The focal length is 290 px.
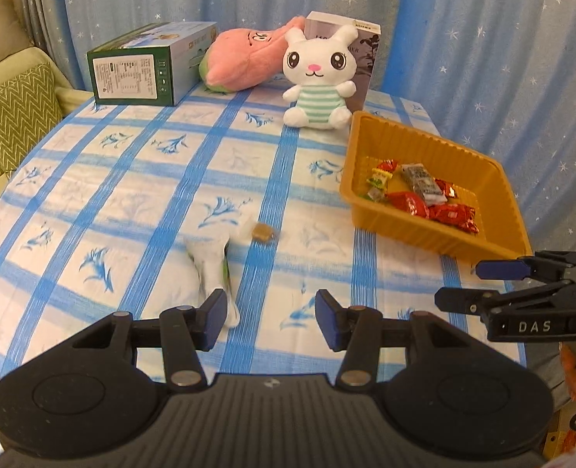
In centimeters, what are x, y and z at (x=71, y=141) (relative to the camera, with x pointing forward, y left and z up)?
(40.4, 39.6, 16.9)

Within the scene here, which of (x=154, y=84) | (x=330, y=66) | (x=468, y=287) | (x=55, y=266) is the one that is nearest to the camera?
(x=55, y=266)

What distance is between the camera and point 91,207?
326 mm

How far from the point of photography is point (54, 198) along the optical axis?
1.067 ft

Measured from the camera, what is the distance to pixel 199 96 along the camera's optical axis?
0.530 m

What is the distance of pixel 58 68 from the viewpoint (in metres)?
0.885

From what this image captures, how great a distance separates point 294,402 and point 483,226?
455mm

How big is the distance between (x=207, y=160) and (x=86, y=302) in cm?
25.6

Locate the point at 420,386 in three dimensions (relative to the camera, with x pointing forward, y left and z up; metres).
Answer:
(0.055, -0.031, -0.035)

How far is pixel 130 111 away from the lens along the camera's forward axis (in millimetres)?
474

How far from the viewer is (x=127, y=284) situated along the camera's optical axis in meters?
0.273

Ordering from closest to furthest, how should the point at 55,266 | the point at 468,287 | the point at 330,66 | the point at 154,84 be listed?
1. the point at 55,266
2. the point at 468,287
3. the point at 330,66
4. the point at 154,84

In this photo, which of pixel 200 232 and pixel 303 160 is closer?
pixel 200 232

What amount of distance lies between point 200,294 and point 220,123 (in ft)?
1.043

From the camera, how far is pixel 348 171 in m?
0.319

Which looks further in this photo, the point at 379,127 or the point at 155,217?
the point at 379,127

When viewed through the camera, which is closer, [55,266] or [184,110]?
[55,266]

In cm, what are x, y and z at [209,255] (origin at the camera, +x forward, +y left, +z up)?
(28.9, 8.0, -2.2)

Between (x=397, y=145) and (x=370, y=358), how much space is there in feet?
1.388

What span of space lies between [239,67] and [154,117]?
0.606ft

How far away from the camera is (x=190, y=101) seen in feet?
1.680

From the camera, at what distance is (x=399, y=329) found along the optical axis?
0.296ft

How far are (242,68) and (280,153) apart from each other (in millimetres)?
206
